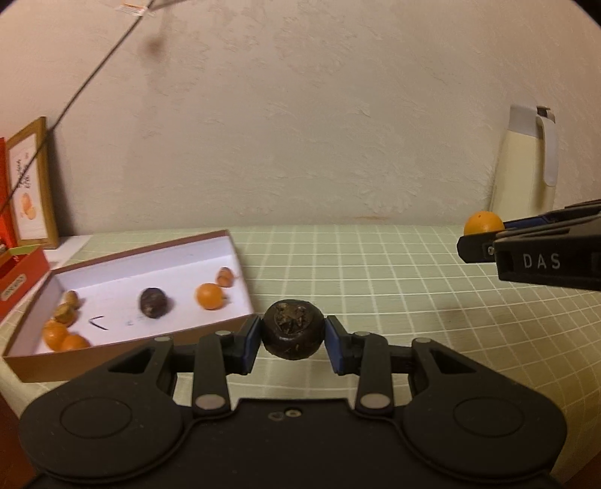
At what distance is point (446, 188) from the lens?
0.49 metres

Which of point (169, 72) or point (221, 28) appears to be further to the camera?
point (169, 72)

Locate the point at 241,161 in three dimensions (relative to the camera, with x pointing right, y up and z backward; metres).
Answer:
(-0.099, 0.173, -0.500)

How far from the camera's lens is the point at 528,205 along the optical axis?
34.7 cm

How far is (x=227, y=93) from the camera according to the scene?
0.44 metres

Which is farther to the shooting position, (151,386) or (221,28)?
(221,28)

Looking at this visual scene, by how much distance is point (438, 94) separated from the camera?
15.85 inches

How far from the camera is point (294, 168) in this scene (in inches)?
19.71

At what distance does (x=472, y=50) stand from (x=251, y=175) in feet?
1.68

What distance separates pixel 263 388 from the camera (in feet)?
0.74

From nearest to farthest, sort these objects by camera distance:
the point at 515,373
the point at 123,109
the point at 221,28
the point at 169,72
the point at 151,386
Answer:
the point at 151,386
the point at 515,373
the point at 221,28
the point at 169,72
the point at 123,109

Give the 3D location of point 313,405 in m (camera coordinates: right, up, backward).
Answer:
(0.005, -0.036, -0.061)

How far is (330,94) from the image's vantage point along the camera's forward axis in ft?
1.41

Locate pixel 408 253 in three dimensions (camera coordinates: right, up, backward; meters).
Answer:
(0.180, 0.001, -0.419)

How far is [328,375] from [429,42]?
1.801 feet

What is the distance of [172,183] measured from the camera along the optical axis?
1.731ft

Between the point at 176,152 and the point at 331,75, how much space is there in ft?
1.07

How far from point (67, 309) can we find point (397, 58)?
2.153 ft

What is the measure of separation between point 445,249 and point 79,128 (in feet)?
2.67

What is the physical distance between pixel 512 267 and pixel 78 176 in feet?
2.60

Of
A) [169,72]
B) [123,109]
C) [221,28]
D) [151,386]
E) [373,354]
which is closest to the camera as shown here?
[151,386]

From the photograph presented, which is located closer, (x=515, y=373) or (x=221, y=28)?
(x=515, y=373)

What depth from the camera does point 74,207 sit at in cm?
56.6
